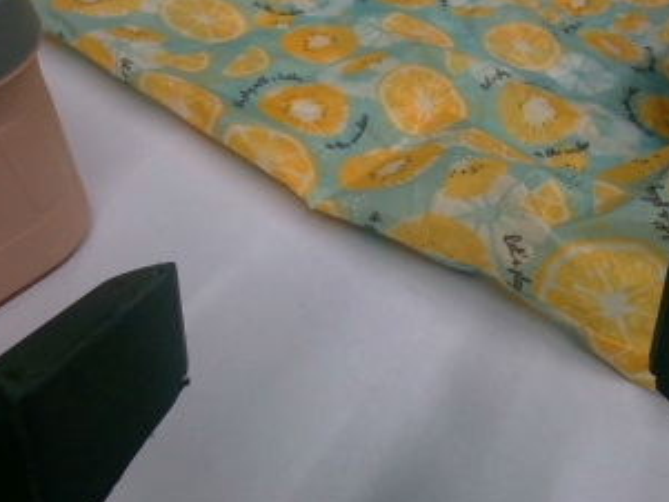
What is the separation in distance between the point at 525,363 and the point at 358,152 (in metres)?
0.12

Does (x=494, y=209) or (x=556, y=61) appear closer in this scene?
(x=494, y=209)

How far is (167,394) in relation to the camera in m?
0.08

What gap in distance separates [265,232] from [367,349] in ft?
0.21

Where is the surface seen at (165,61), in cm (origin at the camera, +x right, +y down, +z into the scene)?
(-8.8, -10.0, 25.9)

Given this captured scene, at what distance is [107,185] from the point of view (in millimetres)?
212

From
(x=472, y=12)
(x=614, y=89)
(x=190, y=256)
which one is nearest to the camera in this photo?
(x=190, y=256)

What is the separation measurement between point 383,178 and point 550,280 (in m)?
0.08

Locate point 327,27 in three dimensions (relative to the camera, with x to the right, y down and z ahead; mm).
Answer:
(-4, -141, 303)

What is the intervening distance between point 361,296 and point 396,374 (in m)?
0.03

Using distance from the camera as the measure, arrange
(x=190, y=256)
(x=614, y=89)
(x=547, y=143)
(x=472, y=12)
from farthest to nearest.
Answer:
(x=472, y=12)
(x=614, y=89)
(x=547, y=143)
(x=190, y=256)

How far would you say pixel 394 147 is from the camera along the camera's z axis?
0.766ft

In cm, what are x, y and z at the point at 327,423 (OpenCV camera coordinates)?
(-0.2, 5.4, 15.2)

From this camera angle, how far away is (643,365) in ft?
0.52

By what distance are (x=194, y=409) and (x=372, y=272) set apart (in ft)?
0.26

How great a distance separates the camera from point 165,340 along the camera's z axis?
82mm

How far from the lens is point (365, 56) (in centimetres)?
28.0

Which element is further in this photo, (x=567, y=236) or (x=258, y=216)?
(x=258, y=216)

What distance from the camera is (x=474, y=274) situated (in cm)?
19.0

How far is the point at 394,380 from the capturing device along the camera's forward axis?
161mm

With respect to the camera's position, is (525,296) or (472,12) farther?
(472,12)

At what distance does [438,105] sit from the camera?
0.25 meters

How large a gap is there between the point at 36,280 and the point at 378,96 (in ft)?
0.57
